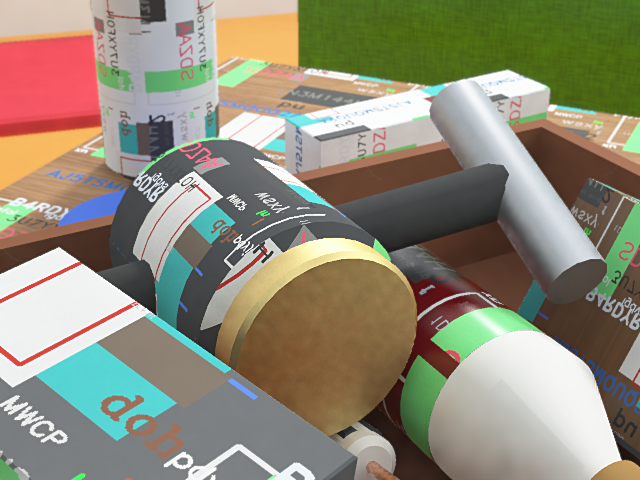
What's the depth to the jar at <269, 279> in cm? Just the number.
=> 38.6
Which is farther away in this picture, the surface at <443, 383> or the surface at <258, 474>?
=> surface at <443, 383>
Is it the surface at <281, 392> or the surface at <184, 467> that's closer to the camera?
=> surface at <184, 467>
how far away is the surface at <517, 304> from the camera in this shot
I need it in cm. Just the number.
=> 58.2
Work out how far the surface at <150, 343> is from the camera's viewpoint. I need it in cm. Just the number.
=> 31.8
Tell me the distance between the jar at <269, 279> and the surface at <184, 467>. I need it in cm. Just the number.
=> 11.4
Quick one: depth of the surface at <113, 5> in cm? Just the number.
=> 67.0
